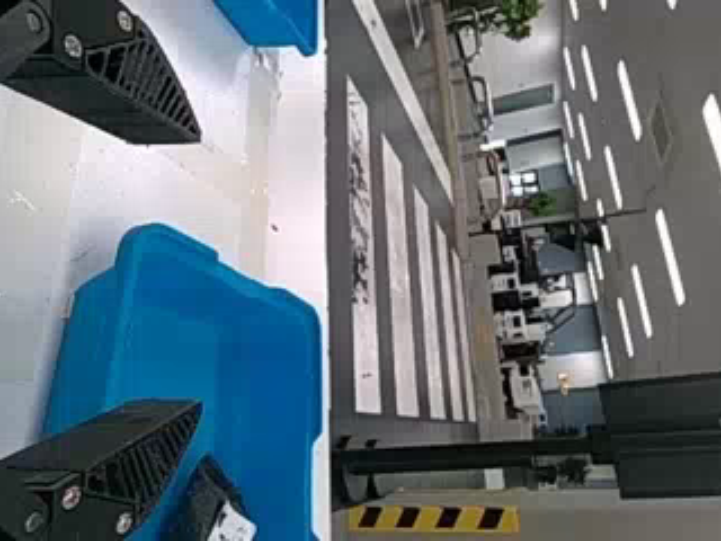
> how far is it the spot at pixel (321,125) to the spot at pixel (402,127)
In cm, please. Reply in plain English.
The actual distance between the spot at pixel (321,125) and the spot at pixel (402,127) is close to 411.5 centimeters.
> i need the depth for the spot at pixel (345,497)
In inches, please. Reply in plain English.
From the lens, the spot at pixel (345,497) is about 91.3 inches away.
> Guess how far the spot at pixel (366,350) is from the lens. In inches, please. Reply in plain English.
The spot at pixel (366,350) lies at roughly 115.8 inches from the camera.
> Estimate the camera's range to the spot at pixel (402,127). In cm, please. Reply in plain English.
Seen from the camera, the spot at pixel (402,127) lies at a depth of 468.8 centimeters.
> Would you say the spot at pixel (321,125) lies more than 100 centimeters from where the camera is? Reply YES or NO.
NO
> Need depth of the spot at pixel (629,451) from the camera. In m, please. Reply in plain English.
Relative to the camera, the spot at pixel (629,451) sits at a depth of 1.376 meters.
